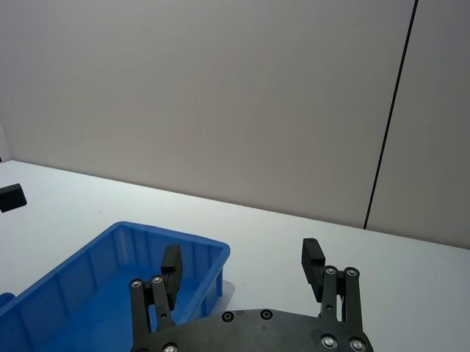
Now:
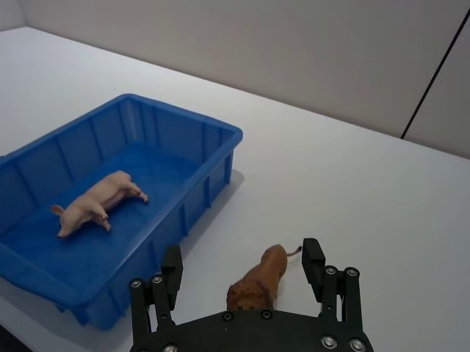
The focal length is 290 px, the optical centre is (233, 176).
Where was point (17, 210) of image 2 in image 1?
out of view
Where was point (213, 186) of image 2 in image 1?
[209, 302]
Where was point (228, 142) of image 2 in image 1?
[218, 259]
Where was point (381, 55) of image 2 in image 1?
[331, 163]
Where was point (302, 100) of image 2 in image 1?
[273, 203]
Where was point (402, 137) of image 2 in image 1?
[365, 227]
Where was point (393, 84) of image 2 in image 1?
[346, 185]
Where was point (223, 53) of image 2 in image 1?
[199, 171]
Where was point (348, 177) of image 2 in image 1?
hidden
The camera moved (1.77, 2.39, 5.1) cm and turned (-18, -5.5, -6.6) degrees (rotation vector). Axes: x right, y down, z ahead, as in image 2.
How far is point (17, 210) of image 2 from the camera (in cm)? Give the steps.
Same point in image 1: out of view, so can't triangulate
Depth ≈ 29.2 cm
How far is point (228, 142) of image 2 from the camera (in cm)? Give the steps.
Same point in image 1: (218, 259)
Lens distortion: small
Without the rotation = (218, 259) rotated by (18, 5.5, 6.6) degrees = (242, 165)
Parallax in y = 165 - 142 = 23 px
Pixels from centre = 165 - 176 = -11 px
Depth = (focal length × move down - pixels from centre × move ahead) / parallax = (290 × 2.39 - (-11) × 5.1) / 23 = (693.1 - (-56.1)) / 23 = 749.2 / 23 = 32.6 cm
